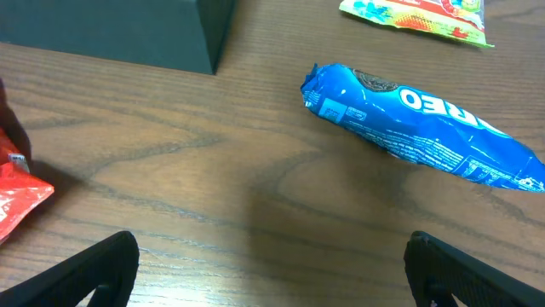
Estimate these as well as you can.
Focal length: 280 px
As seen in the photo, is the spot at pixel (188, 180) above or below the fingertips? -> Above
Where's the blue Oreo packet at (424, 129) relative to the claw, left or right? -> Right
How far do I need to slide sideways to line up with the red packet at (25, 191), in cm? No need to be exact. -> Left by 15 centimetres
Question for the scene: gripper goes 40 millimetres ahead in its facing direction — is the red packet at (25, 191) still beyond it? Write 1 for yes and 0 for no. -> 1
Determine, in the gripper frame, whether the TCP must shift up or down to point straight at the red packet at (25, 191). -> Down
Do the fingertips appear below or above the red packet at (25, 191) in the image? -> Below
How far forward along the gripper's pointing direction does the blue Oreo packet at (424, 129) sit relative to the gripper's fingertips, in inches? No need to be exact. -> About 4 inches
